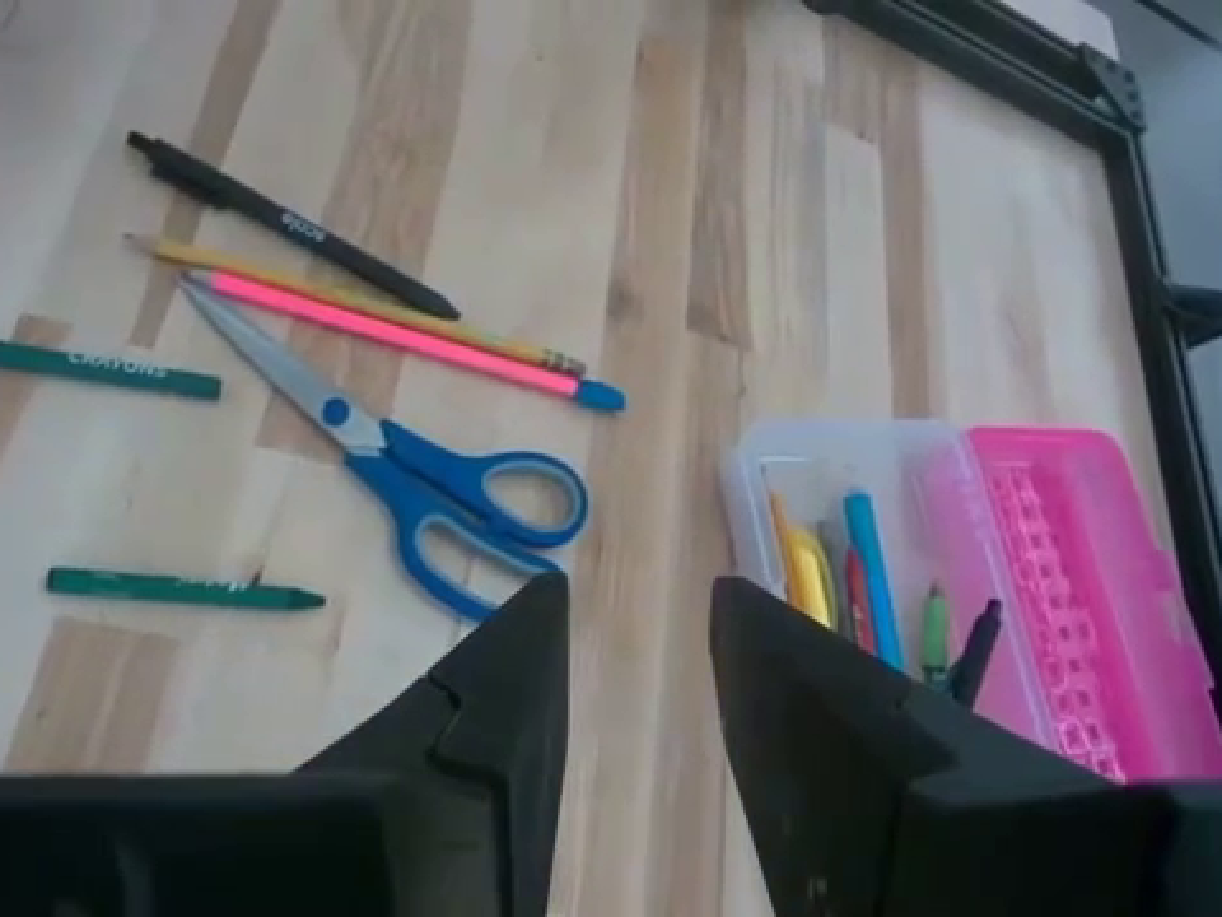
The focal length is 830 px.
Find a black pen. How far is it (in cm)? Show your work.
Pixel: (182, 169)
Edges: (129, 142), (457, 317)
Size in pixels = √((457 - 129)² + (317 - 142)²) = 372 px
Real size ≈ 14.4 cm
Distance from the camera = focal length · real size / size in pixels = 830 · 14.4 / 372 = 32.1 cm
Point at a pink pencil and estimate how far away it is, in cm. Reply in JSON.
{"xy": [589, 393], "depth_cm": 36.7}
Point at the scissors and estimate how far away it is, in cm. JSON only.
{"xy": [423, 480], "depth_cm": 32.2}
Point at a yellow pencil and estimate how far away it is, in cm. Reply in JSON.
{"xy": [182, 253], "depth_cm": 31.7}
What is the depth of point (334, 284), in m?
0.342
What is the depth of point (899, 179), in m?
0.523
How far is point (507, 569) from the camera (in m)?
0.329
